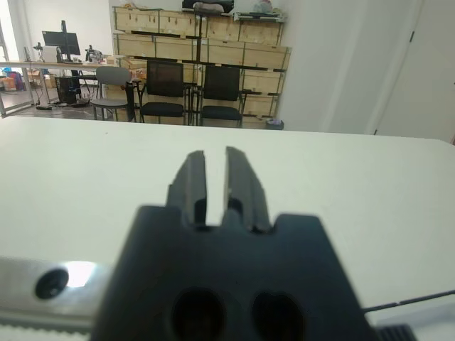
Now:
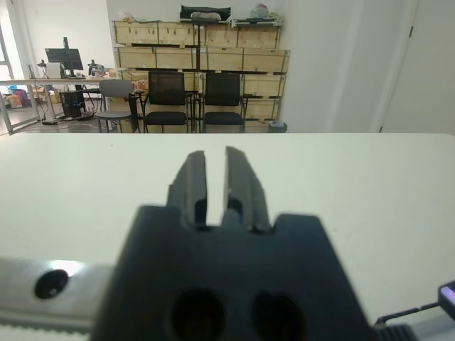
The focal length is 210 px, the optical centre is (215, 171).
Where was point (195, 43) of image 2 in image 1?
[196, 34]
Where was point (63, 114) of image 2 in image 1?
[58, 100]
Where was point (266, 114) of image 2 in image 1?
[264, 110]
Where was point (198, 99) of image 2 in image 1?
[197, 91]
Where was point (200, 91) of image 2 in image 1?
[199, 83]
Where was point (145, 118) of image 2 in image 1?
[142, 108]
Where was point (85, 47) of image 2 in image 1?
[83, 31]
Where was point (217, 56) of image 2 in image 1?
[218, 49]
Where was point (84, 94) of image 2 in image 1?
[81, 80]
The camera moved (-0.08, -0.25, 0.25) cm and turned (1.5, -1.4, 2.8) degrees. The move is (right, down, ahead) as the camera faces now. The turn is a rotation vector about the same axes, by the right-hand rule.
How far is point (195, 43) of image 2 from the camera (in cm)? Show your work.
Match in image 1: (196, 34)
Lens distortion: small
With the camera's turn undone = (196, 34) rotated by (-1.5, 1.4, -2.8) degrees = (195, 43)
Shift in x = 195 - 195 = 0 px, too small to triangulate
Depth by eye ≈ 231.5 cm
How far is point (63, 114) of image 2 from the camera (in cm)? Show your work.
Match in image 1: (58, 100)
Lens distortion: small
With the camera's turn undone = (58, 100) rotated by (-1.5, 1.4, -2.8) degrees = (64, 115)
Shift in x = 64 - 63 = 1 px, too small to triangulate
Depth by eye ≈ 334.9 cm
